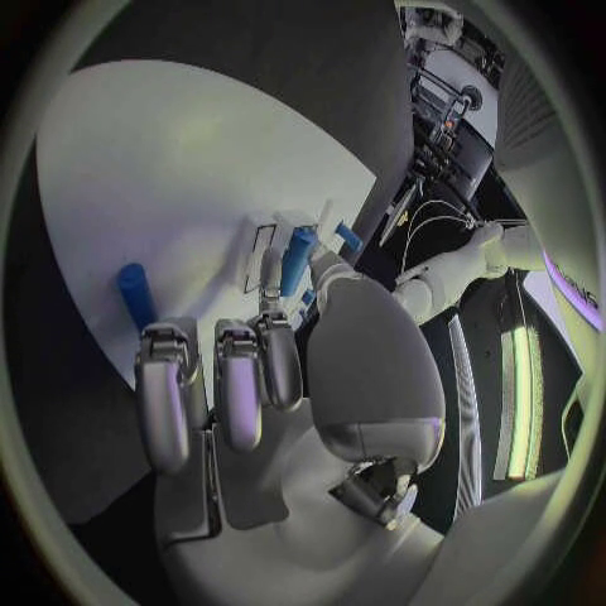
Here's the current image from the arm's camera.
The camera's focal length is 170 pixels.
Operator: Guess how far pixel (410, 145) is from the lens.
Robot: 33.2 centimeters.
Operator: Guess how far pixel (359, 159) is from the lens.
Robot: 18.3 centimeters.
Operator: Guess how far pixel (288, 270) is from the lens.
Robot: 15.8 centimeters.
Operator: Guess how far pixel (393, 145) is from the lens.
Robot: 24.0 centimeters.
Operator: Guess how far pixel (292, 288) is from the lens.
Robot: 17.3 centimeters.
Operator: Guess how far pixel (178, 221) is from the lens.
Robot: 7.5 centimeters.
Operator: How far is pixel (222, 207) from where the picture was taken?
Robot: 9.4 centimeters.
